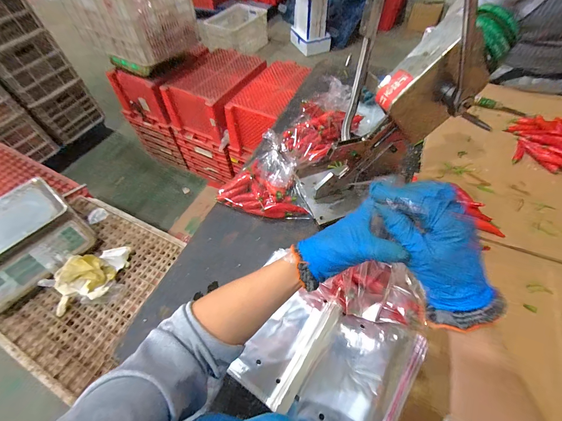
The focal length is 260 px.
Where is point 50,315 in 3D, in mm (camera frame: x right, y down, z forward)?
(-638, 291, 716)

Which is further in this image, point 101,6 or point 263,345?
point 101,6

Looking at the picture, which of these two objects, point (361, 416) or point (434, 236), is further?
point (361, 416)

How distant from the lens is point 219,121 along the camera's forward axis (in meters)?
1.340

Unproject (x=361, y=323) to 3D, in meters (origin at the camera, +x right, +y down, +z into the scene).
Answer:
(0.152, 0.215, 0.491)

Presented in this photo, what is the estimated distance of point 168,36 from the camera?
4.293 ft

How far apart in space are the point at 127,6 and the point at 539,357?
1719mm

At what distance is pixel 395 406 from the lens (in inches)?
16.29

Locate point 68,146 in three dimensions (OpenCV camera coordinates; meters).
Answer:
(-1.517, -0.459, 1.844)

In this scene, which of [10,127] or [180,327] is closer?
[180,327]

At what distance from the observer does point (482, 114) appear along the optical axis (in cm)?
81.8

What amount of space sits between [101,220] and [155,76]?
89.8cm

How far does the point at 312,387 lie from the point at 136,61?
1606 millimetres

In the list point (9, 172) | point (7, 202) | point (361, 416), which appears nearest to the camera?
point (361, 416)

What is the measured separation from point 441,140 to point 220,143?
106.9 centimetres

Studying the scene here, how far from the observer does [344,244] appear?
0.290 metres

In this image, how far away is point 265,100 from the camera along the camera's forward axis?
1315mm

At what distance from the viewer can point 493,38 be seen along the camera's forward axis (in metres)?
0.439

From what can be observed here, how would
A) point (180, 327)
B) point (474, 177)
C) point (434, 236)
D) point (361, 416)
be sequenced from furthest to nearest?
point (474, 177), point (361, 416), point (180, 327), point (434, 236)

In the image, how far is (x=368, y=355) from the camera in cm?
45.9

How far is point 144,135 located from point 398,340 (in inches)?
77.16

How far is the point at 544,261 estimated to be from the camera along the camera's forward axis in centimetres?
53.9

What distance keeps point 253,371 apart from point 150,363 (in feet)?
0.823
